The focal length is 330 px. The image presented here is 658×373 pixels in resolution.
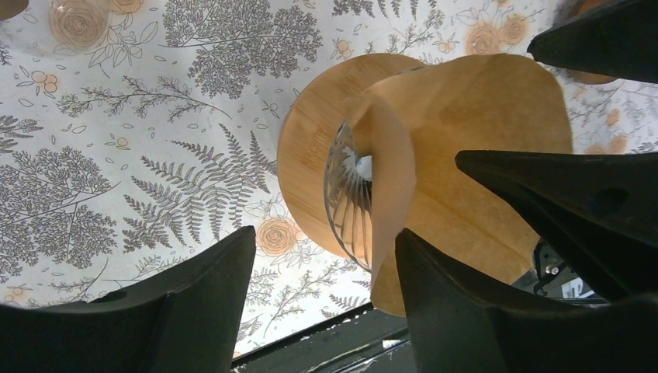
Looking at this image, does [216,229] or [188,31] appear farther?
[216,229]

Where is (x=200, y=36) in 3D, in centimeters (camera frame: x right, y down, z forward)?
(-10.9, -12.8, 27.8)

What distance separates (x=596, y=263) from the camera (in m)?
0.112

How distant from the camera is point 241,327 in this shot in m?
0.345

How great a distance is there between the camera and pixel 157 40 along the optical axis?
0.270 meters

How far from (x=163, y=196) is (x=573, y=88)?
46.3 cm

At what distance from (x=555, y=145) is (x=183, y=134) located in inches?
10.71

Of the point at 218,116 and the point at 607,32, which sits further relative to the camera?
the point at 218,116

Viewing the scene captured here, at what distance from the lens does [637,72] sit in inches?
5.21

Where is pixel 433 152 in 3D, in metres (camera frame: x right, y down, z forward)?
(0.051, -0.019, 0.167)

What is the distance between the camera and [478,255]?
0.162 metres

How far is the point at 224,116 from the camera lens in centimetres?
29.6

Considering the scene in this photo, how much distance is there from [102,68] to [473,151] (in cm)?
28.6

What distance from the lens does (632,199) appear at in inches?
2.92

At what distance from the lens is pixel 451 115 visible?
5.91 inches

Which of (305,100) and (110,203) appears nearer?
(305,100)

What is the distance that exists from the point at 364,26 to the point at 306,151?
7.57 inches
